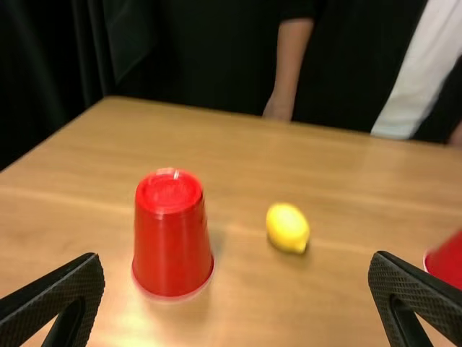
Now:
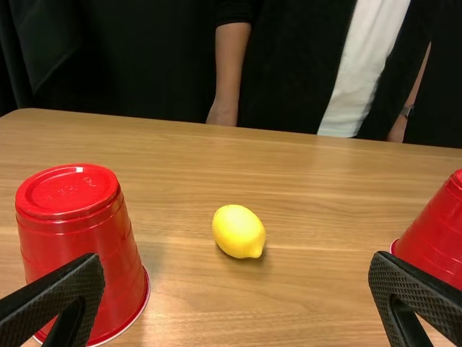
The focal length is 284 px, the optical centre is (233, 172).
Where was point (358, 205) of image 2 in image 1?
[400, 212]
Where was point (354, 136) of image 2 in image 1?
[411, 137]
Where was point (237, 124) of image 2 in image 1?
[292, 118]
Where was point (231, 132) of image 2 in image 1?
[287, 130]
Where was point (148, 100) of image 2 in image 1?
[211, 92]
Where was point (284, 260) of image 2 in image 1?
[324, 256]
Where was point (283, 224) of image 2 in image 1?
[326, 224]
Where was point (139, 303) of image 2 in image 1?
[207, 275]
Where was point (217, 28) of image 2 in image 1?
[280, 24]
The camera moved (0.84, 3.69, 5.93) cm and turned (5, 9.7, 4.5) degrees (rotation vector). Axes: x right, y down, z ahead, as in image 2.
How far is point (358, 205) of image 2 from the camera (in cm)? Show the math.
Match in image 1: (400, 212)
Lens distortion: small
Corrected for the turn = (400, 212) rotated by (-5, -9.7, -4.5) degrees = (346, 223)
Disparity in y = 223 - 205 = 18 px
Pixels from centre = 223 - 172 = 51 px
Depth = (focal length · move down - pixels from centre · move ahead) / disparity = (284 · 3.69 - 51 · 5.93) / 18 = (1047.96 - 302.43) / 18 = 745.53 / 18 = 41.4 cm
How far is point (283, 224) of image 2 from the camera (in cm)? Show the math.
Match in image 1: (326, 224)
Lens distortion: small
Corrected for the turn = (326, 224) rotated by (-5, -9.7, -4.5) degrees = (281, 242)
Disparity in y = 242 - 224 = 18 px
Pixels from centre = 242 - 172 = 70 px
Depth = (focal length · move down - pixels from centre · move ahead) / disparity = (284 · 3.69 - 70 · 5.93) / 18 = (1047.96 - 415.1) / 18 = 632.86 / 18 = 35.2 cm
